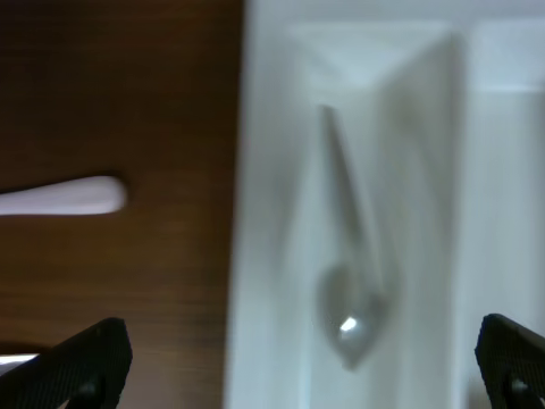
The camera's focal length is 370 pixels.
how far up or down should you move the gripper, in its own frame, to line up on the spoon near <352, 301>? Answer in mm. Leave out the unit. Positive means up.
-62

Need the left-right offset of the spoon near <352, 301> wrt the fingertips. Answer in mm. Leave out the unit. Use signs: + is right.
25

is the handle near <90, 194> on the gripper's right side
No.

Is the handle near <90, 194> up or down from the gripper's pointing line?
down

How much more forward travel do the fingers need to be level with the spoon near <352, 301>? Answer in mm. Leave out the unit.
85

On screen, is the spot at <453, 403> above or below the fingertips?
Below.

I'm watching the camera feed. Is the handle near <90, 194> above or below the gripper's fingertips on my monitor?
Above.

